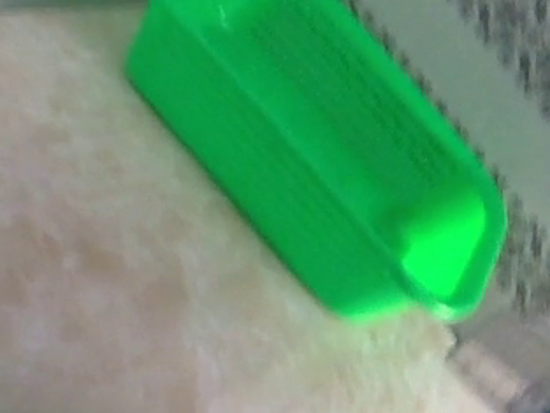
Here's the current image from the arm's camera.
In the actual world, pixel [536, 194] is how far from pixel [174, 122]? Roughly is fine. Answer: Around 361 mm
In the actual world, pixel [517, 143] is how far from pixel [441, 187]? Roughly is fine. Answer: Around 79 mm
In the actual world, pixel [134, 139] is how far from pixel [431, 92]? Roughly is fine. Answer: Around 333 mm
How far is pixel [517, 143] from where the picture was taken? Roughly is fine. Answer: Around 710 mm
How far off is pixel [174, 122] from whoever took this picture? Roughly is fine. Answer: Around 577 mm
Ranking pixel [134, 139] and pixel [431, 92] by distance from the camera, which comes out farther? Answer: Pixel [431, 92]
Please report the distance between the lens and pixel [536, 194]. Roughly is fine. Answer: Around 712 mm
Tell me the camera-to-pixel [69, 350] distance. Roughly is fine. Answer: Around 403 mm
